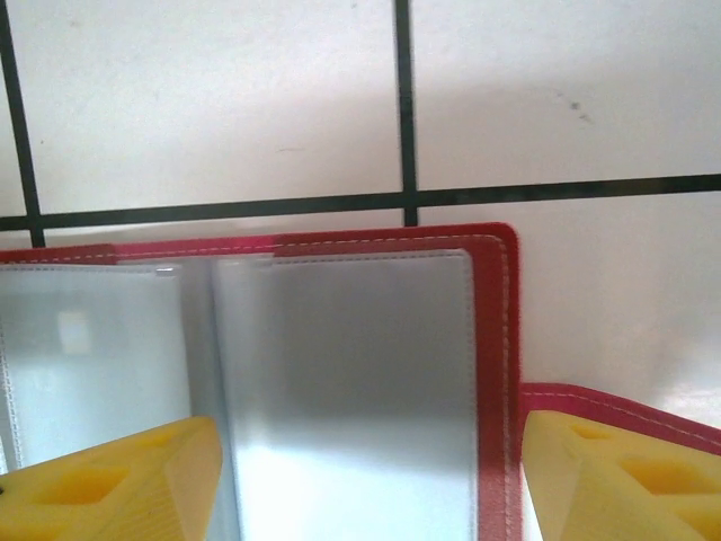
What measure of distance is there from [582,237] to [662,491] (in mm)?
57

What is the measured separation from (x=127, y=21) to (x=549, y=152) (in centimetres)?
10.7

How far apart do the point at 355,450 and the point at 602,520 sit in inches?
2.46

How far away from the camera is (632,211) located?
0.347 ft

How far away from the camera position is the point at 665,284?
0.108m

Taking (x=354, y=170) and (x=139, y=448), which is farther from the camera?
(x=354, y=170)

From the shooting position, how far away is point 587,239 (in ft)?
0.353

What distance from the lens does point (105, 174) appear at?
0.114 meters

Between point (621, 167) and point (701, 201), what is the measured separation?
2.1 centimetres

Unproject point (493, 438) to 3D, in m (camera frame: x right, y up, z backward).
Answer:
(0.033, -0.041, -0.111)

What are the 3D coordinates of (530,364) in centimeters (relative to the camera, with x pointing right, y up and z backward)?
(4.3, -2.3, -11.3)

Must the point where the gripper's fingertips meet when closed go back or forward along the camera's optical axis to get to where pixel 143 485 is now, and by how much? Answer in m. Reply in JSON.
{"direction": "back", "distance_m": 0.028}

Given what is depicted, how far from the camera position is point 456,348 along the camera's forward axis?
10.8 cm

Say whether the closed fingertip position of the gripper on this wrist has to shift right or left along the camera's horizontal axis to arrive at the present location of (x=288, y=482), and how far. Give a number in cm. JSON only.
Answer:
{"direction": "left", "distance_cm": 2.1}

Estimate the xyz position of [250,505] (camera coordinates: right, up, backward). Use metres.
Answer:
(-0.029, -0.061, -0.118)

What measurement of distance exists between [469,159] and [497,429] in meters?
0.067

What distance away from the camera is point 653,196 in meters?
0.105

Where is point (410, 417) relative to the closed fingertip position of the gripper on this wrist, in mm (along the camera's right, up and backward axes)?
(11, -1, -18)

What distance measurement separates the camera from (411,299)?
107mm

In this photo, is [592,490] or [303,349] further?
[303,349]

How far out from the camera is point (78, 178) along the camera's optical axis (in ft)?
0.377

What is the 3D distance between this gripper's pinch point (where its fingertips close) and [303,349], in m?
0.029

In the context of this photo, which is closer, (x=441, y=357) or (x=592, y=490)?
(x=592, y=490)

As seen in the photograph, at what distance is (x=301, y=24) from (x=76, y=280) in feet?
0.275

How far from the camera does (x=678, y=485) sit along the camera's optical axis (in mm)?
69
